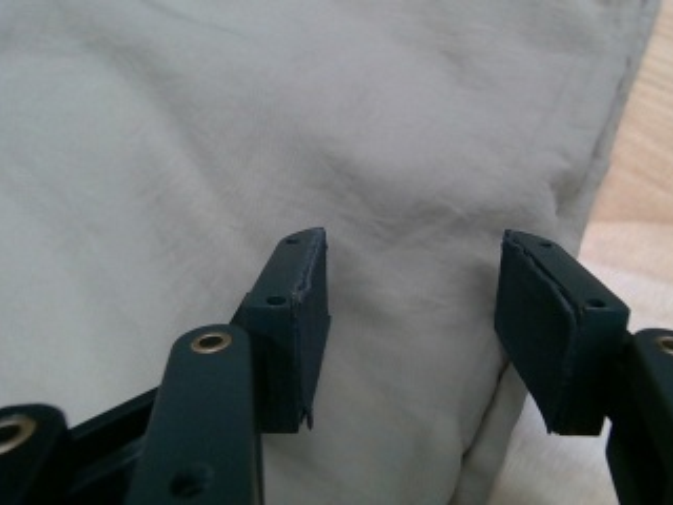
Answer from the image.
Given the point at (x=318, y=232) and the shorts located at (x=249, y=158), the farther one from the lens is the shorts located at (x=249, y=158).
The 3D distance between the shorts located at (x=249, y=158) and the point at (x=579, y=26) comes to 11.9 cm.
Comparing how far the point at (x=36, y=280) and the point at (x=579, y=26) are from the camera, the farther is the point at (x=579, y=26).
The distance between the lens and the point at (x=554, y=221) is 10.4 cm.
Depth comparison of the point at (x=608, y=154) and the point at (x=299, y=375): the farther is the point at (x=608, y=154).
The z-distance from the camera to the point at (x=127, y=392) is 9.3 cm.
